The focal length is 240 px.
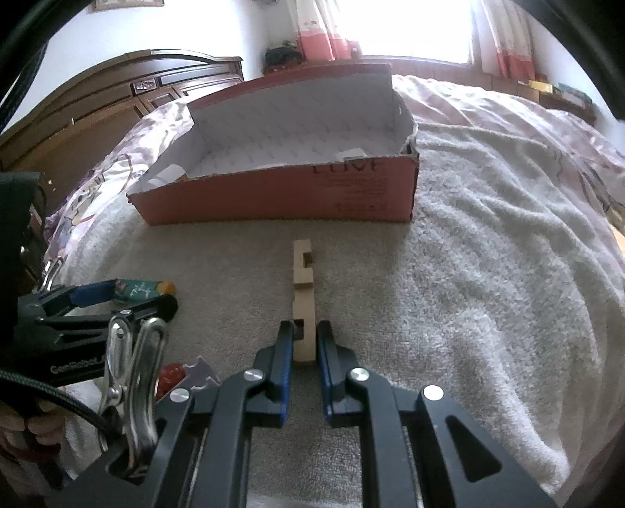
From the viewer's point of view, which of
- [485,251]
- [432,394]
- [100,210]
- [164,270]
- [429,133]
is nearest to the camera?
[432,394]

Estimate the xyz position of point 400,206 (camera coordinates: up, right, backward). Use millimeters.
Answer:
(41, 65, -147)

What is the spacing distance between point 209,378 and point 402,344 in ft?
0.345

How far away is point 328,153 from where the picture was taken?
0.753 feet

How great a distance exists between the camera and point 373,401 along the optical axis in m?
0.063

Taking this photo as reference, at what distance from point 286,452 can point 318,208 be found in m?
0.151

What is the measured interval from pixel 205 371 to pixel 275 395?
70mm

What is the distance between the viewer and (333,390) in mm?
71

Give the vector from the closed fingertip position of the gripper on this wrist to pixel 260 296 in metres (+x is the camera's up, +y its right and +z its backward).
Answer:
(0.018, -0.027, -0.017)

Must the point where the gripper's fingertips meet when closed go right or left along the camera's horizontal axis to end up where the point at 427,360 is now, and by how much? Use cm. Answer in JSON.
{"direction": "right", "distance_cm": 6.1}

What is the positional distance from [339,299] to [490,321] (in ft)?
0.299

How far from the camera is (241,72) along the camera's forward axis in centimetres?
148.7

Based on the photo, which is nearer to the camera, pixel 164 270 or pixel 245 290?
pixel 245 290

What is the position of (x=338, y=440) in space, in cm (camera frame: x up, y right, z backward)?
(-8.0, 1.7, -8.8)

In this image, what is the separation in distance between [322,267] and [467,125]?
32.2cm

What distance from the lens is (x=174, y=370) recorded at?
11.7cm

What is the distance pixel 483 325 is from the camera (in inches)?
3.95

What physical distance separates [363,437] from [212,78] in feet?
6.315

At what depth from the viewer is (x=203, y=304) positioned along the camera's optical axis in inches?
5.98

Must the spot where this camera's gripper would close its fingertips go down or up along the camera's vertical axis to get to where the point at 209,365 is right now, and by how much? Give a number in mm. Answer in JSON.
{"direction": "down", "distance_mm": 21}

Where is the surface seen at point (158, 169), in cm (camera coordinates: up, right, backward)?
(12.1, -17.8, -23.9)

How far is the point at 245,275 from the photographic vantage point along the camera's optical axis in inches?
6.28

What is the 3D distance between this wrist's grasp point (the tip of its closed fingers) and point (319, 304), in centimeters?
1.8

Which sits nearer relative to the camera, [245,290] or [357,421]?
[357,421]

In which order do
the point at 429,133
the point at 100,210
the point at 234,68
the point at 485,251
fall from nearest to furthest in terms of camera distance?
the point at 485,251
the point at 429,133
the point at 100,210
the point at 234,68

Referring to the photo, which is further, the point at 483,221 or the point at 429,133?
the point at 429,133

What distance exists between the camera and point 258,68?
5.659 ft
